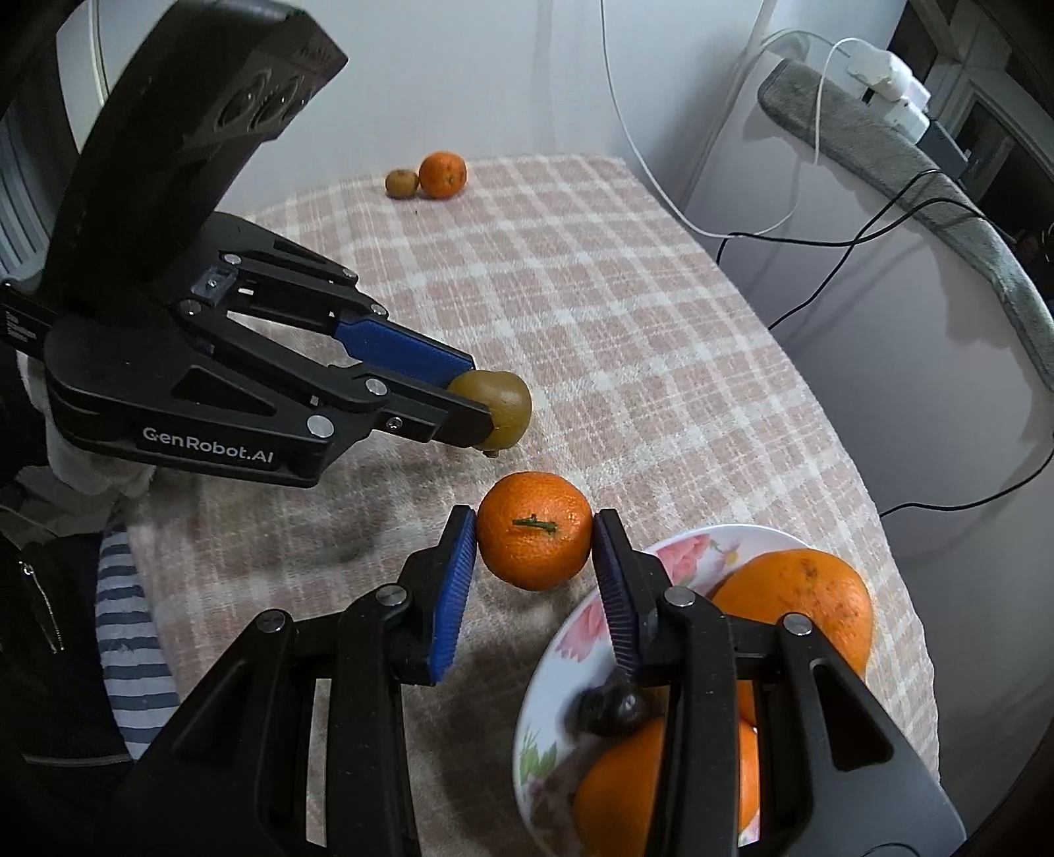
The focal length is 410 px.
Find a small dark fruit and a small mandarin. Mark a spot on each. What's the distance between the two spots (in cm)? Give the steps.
Small dark fruit: pixel (607, 709), depth ≈ 11.4 cm
Small mandarin: pixel (534, 538), depth ≈ 11.0 cm
Gap in the image plane ≈ 7.4 cm
Depth gap = 11.4 - 11.0 = 0.4 cm
Total distance = sqrt(gap in the image plane^2 + depth gap^2) = sqrt(7.4^2 + 0.4^2) = 7.4 cm
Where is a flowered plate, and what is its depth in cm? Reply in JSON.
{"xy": [574, 633], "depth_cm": 12.9}
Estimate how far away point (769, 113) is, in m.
0.29
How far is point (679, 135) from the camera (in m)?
0.38
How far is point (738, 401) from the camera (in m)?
0.23
